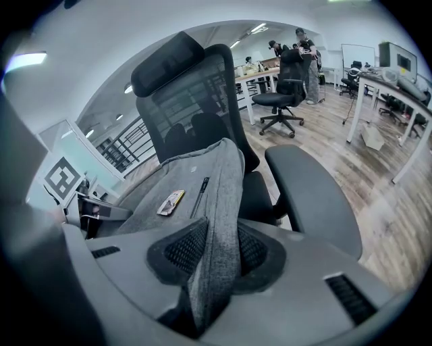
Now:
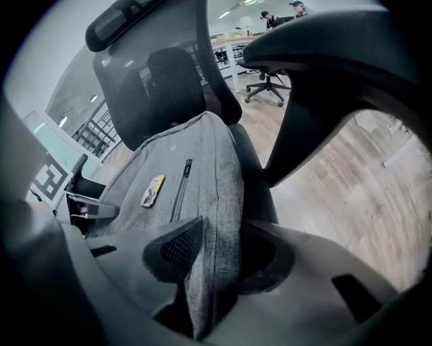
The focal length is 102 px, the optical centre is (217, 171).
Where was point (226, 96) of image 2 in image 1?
[248, 152]
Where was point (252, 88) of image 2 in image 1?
[265, 121]
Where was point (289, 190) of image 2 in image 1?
hidden
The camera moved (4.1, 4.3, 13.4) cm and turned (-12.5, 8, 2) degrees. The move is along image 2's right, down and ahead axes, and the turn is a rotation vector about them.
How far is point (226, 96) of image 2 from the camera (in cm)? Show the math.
Same point in image 1: (248, 152)
Lens distortion: too large to triangulate
Depth by eye ≈ 24.2 cm
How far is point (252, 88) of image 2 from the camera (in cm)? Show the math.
Same point in image 1: (265, 121)
Lens distortion: too large to triangulate
Depth by eye ≈ 120.3 cm
